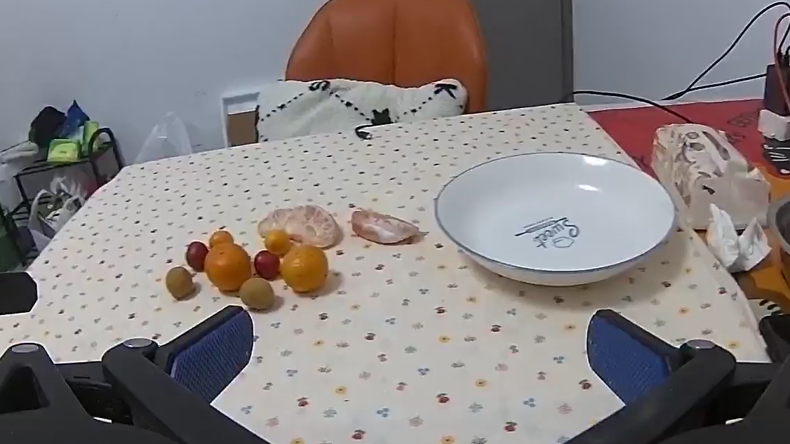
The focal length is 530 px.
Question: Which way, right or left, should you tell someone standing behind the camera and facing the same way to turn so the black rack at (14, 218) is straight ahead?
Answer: left

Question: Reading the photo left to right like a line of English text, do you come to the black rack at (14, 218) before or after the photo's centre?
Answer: before

